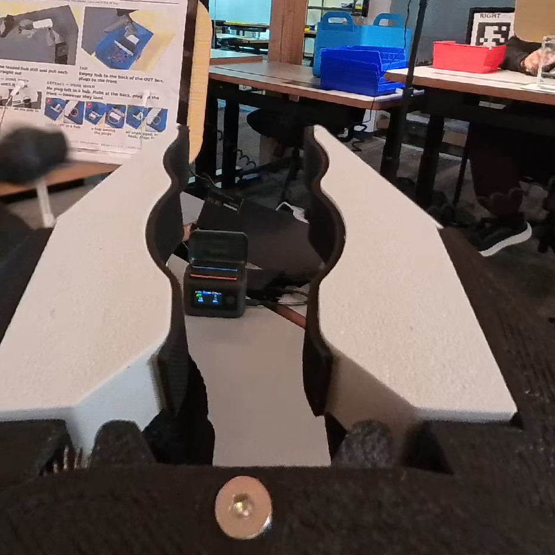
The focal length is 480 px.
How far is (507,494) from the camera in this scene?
0.207 ft

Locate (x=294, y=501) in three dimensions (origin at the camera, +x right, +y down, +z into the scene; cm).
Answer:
(0.1, 2.2, 5.7)

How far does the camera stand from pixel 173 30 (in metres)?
0.56

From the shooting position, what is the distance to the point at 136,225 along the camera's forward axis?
0.09 meters

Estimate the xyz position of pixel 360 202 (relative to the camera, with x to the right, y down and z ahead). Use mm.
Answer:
(17, -17, 102)

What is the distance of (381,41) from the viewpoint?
211.9cm

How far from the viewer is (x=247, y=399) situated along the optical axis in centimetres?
50.7

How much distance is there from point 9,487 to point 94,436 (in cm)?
1.1

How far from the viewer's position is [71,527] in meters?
0.05

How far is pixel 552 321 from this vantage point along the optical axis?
1.99 metres

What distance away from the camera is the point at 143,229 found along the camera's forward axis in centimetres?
9.3

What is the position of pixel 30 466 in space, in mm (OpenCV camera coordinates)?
(-30, 21, 62)

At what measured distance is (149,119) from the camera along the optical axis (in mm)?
591
